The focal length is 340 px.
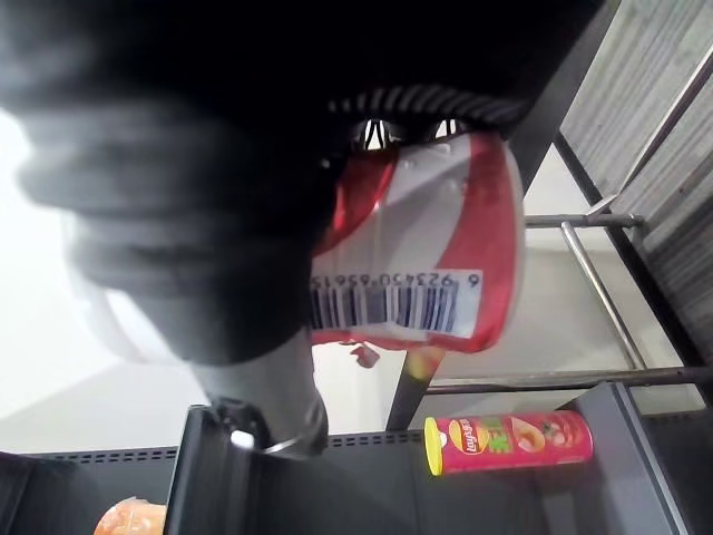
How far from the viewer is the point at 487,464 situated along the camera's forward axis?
421mm

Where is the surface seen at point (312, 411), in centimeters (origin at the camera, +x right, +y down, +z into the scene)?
(-0.9, 3.3, 8.6)

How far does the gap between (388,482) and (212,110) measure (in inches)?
26.58

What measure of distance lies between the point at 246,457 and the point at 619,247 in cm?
99.2

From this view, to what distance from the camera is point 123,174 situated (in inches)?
1.87

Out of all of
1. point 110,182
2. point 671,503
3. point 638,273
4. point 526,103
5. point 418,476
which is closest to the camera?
point 110,182

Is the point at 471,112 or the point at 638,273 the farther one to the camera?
the point at 638,273

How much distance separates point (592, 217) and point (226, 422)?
1.082 metres

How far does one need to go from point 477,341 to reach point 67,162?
0.088 meters

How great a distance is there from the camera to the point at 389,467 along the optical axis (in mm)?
610

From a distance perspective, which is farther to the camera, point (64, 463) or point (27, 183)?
point (64, 463)

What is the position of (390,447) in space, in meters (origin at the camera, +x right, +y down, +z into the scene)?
(0.079, 0.307, 0.626)

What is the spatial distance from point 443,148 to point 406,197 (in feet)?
0.046

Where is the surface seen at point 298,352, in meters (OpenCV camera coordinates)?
(-0.011, 0.016, 0.074)

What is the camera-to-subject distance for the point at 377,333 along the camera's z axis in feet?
0.281

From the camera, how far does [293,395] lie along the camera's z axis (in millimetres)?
79

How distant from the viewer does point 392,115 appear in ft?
0.217

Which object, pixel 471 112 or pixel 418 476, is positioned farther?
pixel 418 476

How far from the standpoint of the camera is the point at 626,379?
0.689 meters

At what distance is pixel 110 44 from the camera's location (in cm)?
3.8

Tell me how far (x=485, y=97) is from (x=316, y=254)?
0.047 metres

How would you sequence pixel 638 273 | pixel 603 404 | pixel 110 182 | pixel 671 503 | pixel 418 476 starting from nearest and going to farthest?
pixel 110 182 < pixel 671 503 < pixel 603 404 < pixel 418 476 < pixel 638 273

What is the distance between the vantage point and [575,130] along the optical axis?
0.978m
